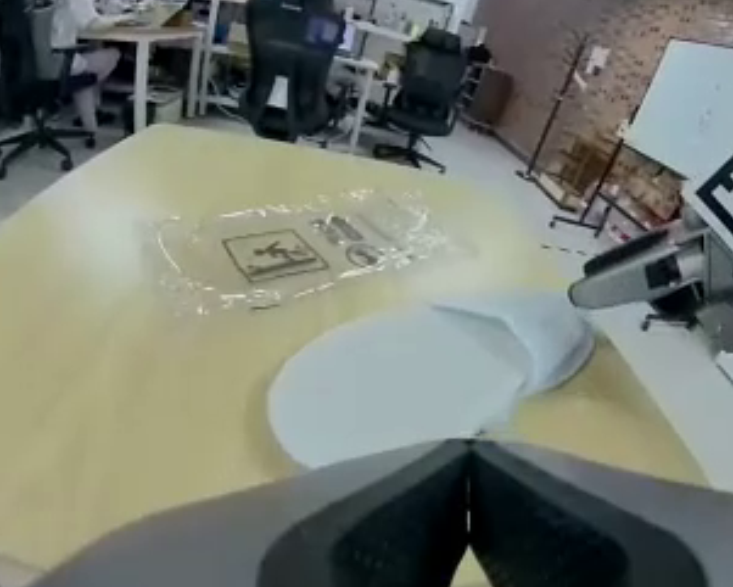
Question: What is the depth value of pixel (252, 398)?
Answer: The camera is 22.4 centimeters from pixel (252, 398).

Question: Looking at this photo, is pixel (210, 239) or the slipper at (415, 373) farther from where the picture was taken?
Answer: That's pixel (210, 239).

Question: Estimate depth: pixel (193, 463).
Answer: Depth: 18.5 centimeters.

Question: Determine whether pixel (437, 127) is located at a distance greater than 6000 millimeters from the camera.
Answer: Nope

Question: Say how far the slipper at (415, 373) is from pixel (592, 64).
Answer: About 446.0 centimeters.

